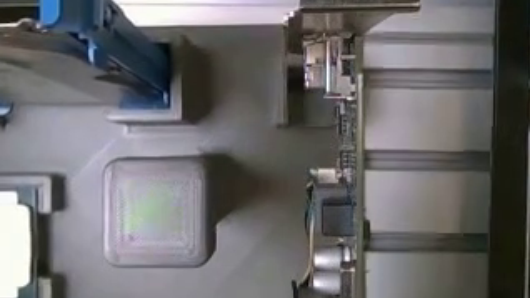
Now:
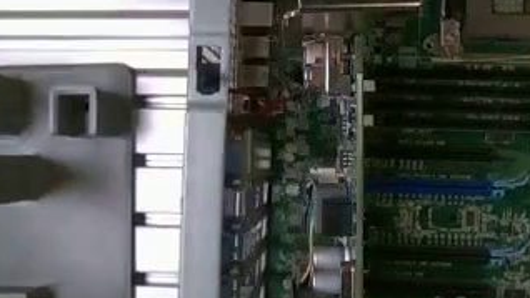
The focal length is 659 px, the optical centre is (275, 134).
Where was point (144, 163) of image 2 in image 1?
[376, 165]
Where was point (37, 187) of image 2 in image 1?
[230, 199]
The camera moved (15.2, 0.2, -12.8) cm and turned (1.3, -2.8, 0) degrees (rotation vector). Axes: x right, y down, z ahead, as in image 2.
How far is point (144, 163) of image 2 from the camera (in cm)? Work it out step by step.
In image 1: (376, 165)
Lens distortion: small
Corrected for the turn = (376, 165) rotated by (-1.3, 2.8, 0) degrees = (409, 180)
Parallax in x = 409 - 144 = 265 px
Pixels from centre = 409 - 275 = 134 px
Depth = (focal length × move right - pixels from centre × move ahead) / parallax = (659 × 15.2 - 134 × (-12.8)) / 265 = (10016.8 - (-1715.2)) / 265 = 11732 / 265 = 44.3 cm
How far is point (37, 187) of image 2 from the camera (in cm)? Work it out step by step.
In image 1: (230, 199)
Lens distortion: small
Corrected for the turn = (230, 199) rotated by (-1.3, 2.8, 0) degrees = (262, 214)
Parallax in x = 262 - 37 = 225 px
Pixels from centre = 262 - 275 = -13 px
Depth = (focal length × move right - pixels from centre × move ahead) / parallax = (659 × 15.2 - (-13) × (-12.8)) / 225 = (10016.8 - 166.4) / 225 = 9850.4 / 225 = 43.8 cm
